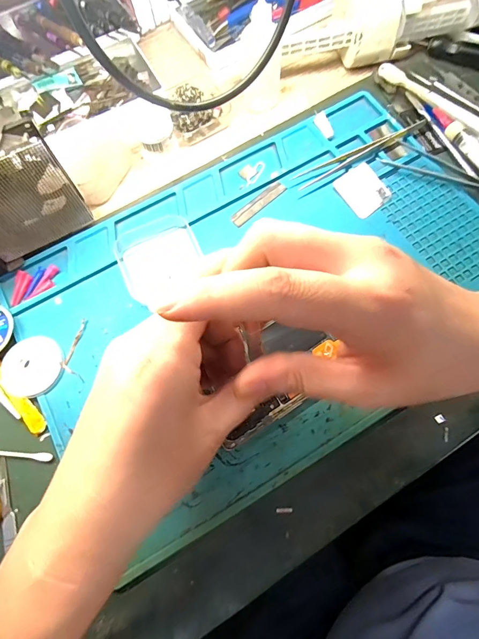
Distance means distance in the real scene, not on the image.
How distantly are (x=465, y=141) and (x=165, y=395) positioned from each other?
1.076 ft

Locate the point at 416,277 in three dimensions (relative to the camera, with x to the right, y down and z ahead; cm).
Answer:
(7.4, -1.7, 14.0)

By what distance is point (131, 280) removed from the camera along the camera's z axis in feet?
0.87

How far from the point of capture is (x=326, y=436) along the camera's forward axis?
230 mm

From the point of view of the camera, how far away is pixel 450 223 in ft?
0.91

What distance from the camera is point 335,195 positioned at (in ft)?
0.95

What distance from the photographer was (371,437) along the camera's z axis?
22.6 centimetres

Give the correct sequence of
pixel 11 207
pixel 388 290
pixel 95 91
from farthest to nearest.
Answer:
1. pixel 95 91
2. pixel 11 207
3. pixel 388 290

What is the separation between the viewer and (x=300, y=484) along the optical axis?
0.22m

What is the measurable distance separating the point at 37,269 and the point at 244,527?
250 mm

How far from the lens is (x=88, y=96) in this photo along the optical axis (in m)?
0.34

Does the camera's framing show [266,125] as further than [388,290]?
Yes

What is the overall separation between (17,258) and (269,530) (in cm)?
28.0

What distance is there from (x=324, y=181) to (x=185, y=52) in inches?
8.71

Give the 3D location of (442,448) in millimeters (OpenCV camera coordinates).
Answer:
(135, 86, 225)

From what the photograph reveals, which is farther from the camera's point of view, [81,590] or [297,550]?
[297,550]

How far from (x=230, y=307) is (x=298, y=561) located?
0.593ft

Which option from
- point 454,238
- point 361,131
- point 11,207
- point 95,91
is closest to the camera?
point 11,207

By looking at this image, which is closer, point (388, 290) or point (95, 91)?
point (388, 290)

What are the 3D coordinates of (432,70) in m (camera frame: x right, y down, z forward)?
(0.190, -0.245, 0.333)

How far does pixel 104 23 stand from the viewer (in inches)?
13.89

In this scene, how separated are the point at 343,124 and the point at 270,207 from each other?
0.11 meters

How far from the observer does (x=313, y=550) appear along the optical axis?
210 mm
